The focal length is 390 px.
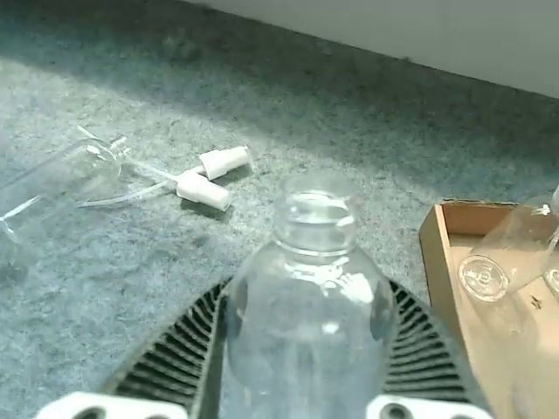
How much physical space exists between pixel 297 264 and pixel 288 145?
278mm

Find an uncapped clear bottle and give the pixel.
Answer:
[313,261]

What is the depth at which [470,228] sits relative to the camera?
32.2cm

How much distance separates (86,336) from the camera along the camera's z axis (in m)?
0.267

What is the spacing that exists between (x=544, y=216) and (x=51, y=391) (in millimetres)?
322

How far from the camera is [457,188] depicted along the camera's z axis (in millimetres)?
357

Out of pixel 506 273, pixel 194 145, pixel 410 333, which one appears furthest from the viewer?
pixel 194 145

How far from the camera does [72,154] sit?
0.350 meters

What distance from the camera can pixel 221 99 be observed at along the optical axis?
39.9 centimetres

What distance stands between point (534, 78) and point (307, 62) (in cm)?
24.3

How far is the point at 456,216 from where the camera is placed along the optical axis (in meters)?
0.309

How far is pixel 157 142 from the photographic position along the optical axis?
36.4 cm

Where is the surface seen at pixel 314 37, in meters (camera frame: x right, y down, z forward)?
(0.029, -0.203, 0.462)

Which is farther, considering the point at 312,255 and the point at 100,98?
the point at 100,98

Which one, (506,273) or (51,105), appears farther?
(51,105)

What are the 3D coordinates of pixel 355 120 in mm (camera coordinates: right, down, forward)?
(66, -91, 396)

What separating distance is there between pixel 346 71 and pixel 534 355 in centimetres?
31.9

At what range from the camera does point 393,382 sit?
0.285 feet
